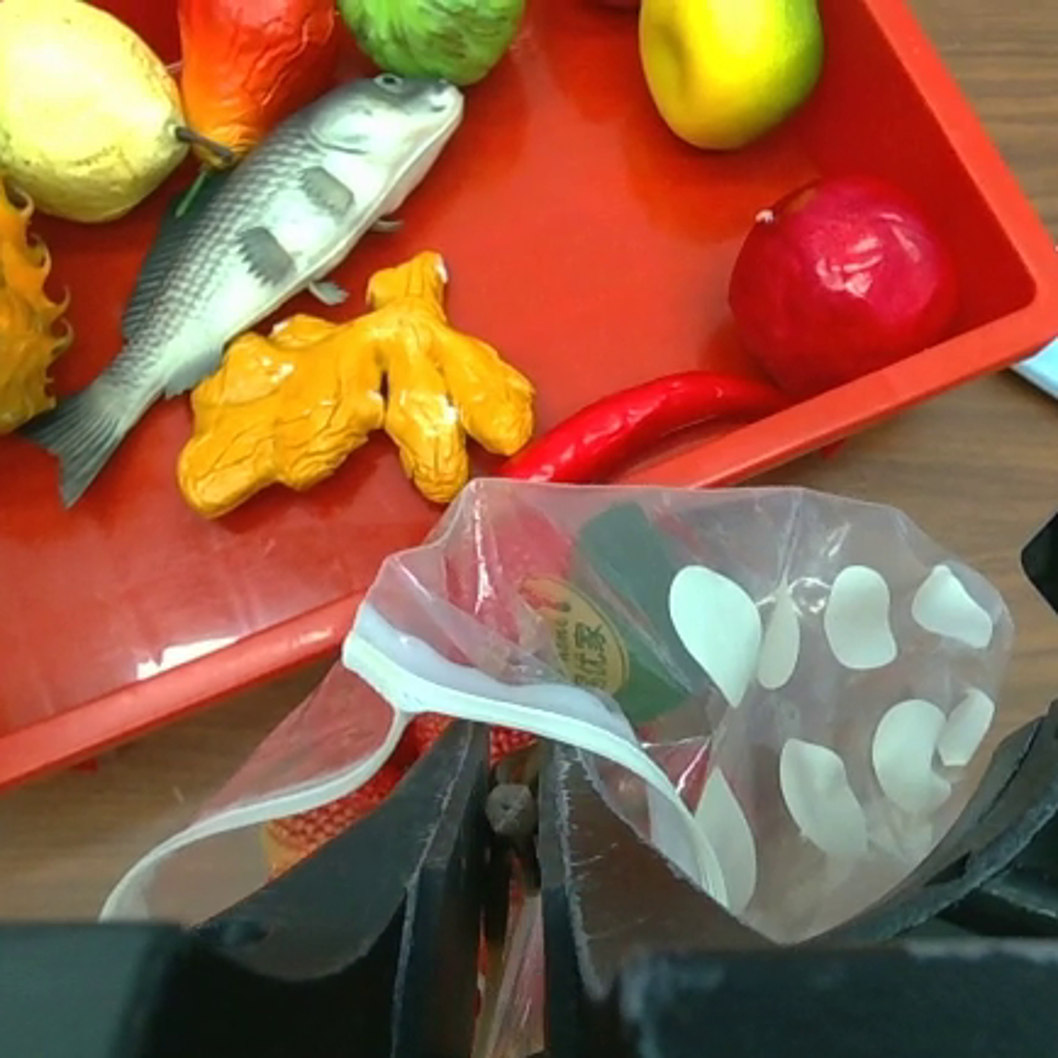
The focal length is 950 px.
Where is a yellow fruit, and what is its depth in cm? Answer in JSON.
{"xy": [732, 67], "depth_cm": 34.1}
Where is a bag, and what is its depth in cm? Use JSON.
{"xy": [644, 591], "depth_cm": 17.5}
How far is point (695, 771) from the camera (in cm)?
17.1
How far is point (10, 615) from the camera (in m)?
0.347
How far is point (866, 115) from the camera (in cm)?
34.9
